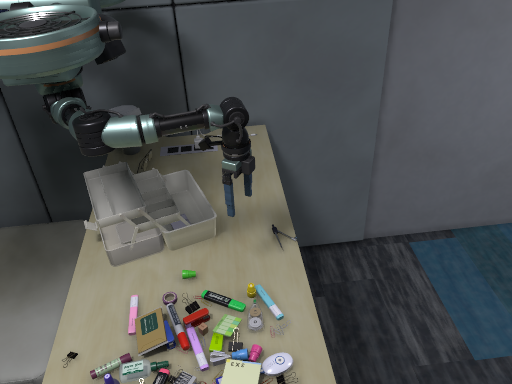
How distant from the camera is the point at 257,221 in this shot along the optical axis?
141.7 cm

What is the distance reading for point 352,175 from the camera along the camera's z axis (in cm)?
215.1

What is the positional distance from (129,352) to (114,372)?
0.180 ft

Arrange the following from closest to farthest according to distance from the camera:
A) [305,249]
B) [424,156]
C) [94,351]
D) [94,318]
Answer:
[94,351] < [94,318] < [424,156] < [305,249]

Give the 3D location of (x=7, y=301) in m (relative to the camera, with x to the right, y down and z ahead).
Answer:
(-0.901, 0.397, 1.673)

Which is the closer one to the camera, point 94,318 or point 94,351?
point 94,351

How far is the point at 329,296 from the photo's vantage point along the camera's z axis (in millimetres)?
2130

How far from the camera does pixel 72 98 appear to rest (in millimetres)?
1124

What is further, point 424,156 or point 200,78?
point 424,156

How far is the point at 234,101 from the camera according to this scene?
1004 millimetres

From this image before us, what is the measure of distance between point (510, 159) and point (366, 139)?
0.773 m

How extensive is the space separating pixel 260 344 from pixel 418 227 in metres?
1.623

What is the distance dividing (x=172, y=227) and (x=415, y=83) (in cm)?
121.5

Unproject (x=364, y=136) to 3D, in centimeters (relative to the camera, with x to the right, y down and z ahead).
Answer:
(47.8, -24.5, 203.5)

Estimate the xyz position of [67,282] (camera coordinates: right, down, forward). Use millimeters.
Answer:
(-712, 342, 1744)

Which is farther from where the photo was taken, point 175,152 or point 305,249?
point 305,249

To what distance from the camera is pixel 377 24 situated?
175.2cm

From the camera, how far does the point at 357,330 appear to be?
1.972 meters

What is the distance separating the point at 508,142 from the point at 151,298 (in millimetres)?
1837

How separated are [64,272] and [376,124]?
1.419m

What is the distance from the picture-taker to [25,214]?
2.075m

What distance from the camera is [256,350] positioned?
102.1cm

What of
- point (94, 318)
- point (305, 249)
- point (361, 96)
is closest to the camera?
point (94, 318)
